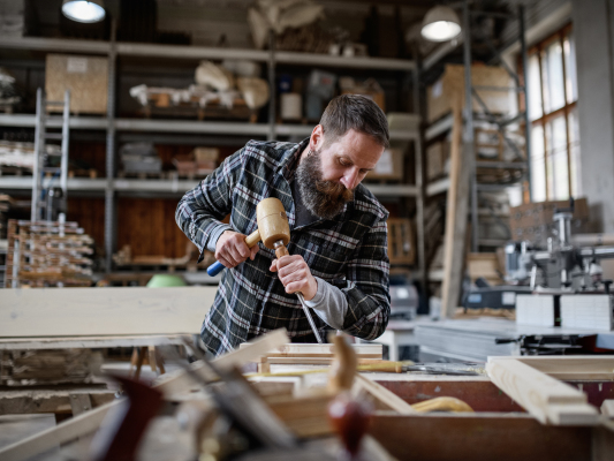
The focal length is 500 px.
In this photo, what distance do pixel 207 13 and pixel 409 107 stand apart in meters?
3.83

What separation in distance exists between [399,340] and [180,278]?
2.93 m

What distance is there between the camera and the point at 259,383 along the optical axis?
0.98 metres

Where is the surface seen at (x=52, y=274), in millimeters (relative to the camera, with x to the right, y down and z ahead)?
(-2525, 440, 4911)

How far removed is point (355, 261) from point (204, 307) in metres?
1.46

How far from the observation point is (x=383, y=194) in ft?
26.0

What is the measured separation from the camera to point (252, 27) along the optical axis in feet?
25.5

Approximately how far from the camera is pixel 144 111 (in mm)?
7408

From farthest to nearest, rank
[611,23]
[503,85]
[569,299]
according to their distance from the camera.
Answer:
[503,85] > [611,23] > [569,299]

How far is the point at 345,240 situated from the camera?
1.89m

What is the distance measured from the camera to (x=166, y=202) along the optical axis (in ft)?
26.1

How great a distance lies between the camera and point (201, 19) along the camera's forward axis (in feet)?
27.9

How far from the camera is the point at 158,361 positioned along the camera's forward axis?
4093mm

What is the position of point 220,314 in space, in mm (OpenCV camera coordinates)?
(-346, 334, 1987)

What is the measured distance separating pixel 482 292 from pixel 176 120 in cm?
516

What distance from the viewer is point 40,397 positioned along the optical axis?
106 inches

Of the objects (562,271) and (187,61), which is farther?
(187,61)

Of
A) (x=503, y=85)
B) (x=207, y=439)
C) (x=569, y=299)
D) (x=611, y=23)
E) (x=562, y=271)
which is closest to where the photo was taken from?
(x=207, y=439)

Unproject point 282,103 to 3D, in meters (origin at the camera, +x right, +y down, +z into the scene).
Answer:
(-0.37, -1.92, 7.50)

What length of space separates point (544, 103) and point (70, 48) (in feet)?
23.5

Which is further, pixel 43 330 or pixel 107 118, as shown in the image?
pixel 107 118

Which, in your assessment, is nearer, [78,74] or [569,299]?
[569,299]

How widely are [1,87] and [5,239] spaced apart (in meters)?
2.24
